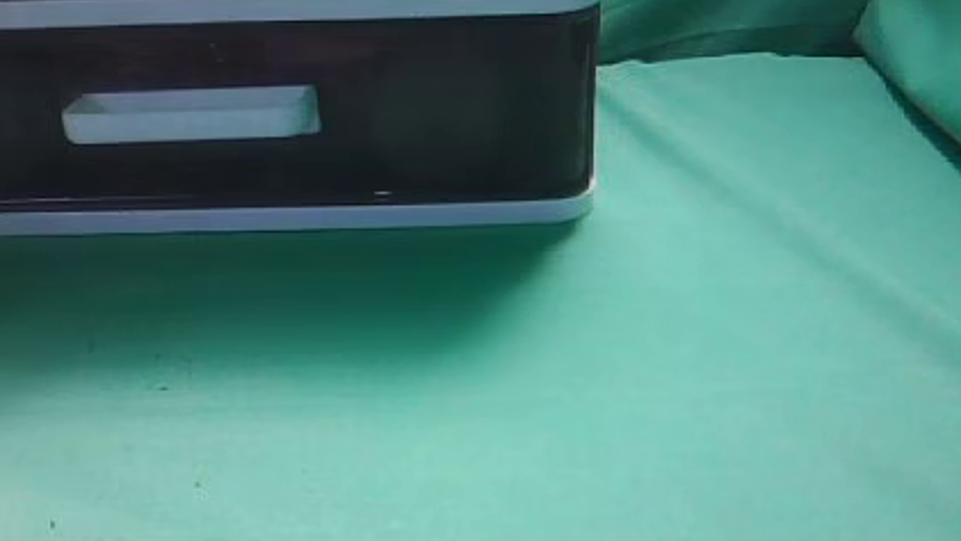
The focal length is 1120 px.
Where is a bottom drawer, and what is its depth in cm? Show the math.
Pixel: (211, 133)
Endpoints: (213, 27), (220, 228)
Span in the image = √((220 - 213)² + (228 - 27)²) = 201 px
Real span ≈ 8.9 cm
Depth = focal length × real span / span in the image = 1120 × 8.9 / 201 = 49.6 cm
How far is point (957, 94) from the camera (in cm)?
55.2
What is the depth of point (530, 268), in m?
0.483
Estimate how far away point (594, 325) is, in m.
0.444
